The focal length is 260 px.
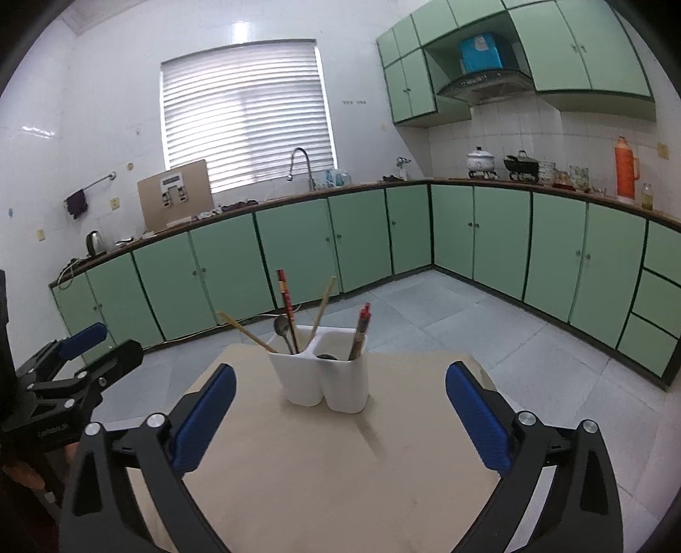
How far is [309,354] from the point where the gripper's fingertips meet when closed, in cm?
22.8

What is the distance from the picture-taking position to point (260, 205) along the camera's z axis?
148.7cm

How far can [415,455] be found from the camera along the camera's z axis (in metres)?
0.290

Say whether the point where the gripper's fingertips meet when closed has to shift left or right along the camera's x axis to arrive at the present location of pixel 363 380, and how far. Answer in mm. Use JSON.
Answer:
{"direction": "right", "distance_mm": 33}

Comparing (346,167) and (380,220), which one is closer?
(380,220)

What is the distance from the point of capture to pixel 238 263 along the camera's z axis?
61.29 inches

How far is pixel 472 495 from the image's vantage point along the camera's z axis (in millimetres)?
211

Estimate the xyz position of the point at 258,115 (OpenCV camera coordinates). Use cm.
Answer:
(-67.0, -143.2, 171.1)

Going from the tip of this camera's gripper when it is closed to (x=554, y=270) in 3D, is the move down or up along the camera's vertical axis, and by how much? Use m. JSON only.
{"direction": "up", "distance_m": 0.146}

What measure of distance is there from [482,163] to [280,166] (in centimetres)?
157.3

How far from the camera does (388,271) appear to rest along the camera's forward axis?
2.000m

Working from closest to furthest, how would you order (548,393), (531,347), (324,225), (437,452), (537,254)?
(437,452), (548,393), (531,347), (537,254), (324,225)

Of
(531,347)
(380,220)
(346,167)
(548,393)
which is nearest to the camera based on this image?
(548,393)

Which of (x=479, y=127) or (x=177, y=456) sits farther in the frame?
(x=479, y=127)

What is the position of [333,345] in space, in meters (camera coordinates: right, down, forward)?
(-0.009, 0.083, 0.389)

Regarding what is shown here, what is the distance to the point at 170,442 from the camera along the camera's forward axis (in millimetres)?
61

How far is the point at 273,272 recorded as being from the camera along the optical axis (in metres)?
1.658

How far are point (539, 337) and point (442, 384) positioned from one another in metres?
1.151

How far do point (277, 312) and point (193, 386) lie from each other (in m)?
1.304

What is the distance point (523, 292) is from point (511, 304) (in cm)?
13.7

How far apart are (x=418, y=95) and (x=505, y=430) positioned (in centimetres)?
240.4

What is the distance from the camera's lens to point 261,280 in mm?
1645

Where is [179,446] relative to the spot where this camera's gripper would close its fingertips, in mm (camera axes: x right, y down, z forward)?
(-53, 14, -68)

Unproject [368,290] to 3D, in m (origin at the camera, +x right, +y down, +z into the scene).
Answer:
(0.213, 0.004, 1.971)

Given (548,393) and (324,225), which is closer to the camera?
(548,393)

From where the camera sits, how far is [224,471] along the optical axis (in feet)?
0.940

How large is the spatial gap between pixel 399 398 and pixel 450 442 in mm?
120
